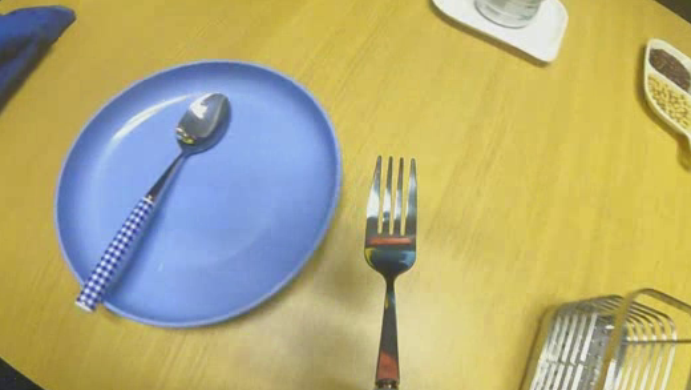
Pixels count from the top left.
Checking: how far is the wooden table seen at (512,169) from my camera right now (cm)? 32.1 cm.
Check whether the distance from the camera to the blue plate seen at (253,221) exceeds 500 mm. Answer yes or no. No.
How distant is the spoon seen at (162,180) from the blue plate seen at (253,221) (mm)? 73 mm.
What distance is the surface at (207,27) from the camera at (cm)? 36.8 cm.
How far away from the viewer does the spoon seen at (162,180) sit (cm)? 28.5 cm.
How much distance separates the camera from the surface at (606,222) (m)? 0.309 m.
